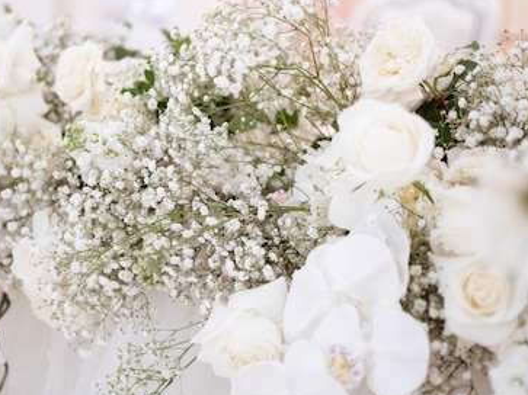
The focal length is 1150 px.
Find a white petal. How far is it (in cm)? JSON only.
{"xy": [397, 356], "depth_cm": 70.1}
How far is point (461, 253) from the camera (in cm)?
72.4
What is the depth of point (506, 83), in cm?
80.7
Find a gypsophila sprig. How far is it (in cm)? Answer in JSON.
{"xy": [144, 382], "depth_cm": 83.0}
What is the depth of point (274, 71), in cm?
86.6
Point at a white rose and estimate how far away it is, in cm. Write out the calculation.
Location: (383, 144)
Endpoints: (339, 128), (428, 159)
Size in the image = √((428 − 339)² + (159 − 128)²) = 94 px
Physical size ≈ 5.8 cm
Depth = focal length × physical size ÷ size in the image = 1150 × 5.8 ÷ 94 = 71.0 cm
